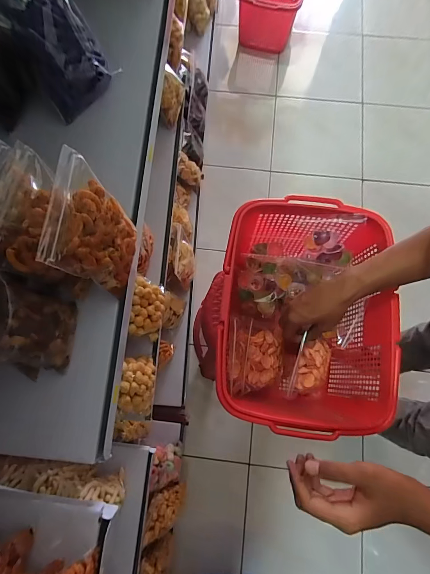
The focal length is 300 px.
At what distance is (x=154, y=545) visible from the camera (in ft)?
2.526

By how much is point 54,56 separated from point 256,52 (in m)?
1.633

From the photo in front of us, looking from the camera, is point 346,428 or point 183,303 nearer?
point 346,428

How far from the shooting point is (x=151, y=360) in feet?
2.045

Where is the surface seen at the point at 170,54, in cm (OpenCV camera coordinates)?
(-12.3, -61.1, 86.1)

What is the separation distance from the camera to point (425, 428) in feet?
2.153

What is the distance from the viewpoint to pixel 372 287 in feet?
1.596

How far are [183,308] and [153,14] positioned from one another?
0.764 meters

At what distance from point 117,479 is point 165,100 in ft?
2.816

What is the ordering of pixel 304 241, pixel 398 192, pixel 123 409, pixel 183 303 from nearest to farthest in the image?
pixel 123 409 < pixel 304 241 < pixel 183 303 < pixel 398 192

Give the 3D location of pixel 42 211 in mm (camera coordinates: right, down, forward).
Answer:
(-170, -71, 296)

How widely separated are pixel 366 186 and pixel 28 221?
5.031 ft

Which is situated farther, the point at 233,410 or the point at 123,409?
the point at 123,409

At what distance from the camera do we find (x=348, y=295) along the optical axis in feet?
1.642

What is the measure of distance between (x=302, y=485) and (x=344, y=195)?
1.411 m

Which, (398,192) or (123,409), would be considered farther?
(398,192)

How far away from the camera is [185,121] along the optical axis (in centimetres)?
125.9

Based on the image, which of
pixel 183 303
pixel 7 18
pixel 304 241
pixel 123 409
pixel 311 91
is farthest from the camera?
pixel 311 91

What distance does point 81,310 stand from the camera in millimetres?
364

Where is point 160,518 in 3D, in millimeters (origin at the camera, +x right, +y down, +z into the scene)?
(-148, 624, 753)

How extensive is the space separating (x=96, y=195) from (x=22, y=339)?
0.159m

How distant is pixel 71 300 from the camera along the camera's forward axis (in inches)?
13.98

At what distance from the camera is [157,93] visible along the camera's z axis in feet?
2.544
